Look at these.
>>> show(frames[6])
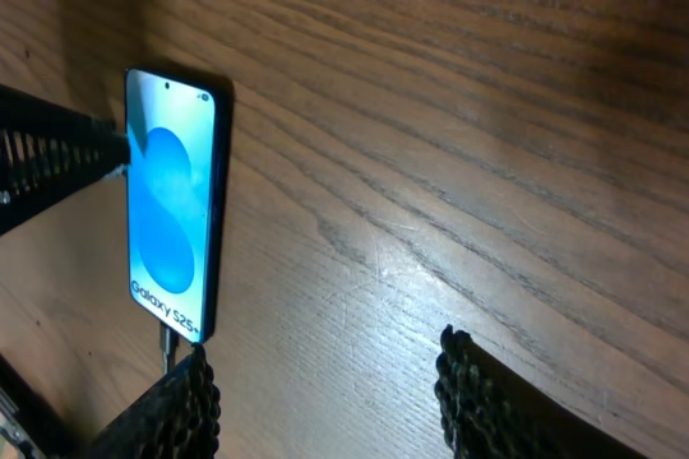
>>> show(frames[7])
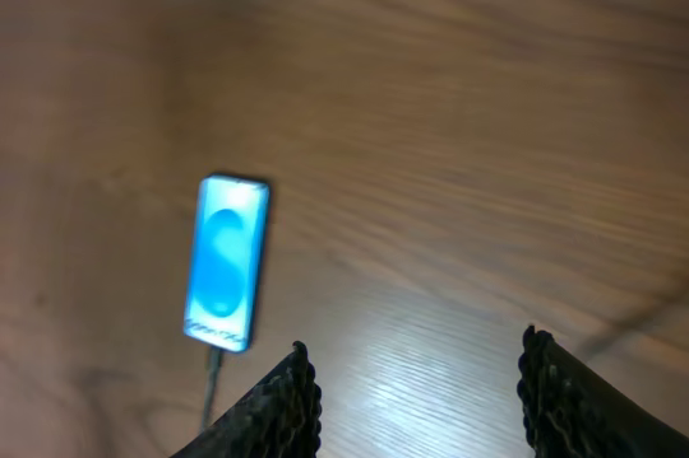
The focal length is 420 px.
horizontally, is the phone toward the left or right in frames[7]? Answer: Left
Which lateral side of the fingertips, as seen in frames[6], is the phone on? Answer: Left
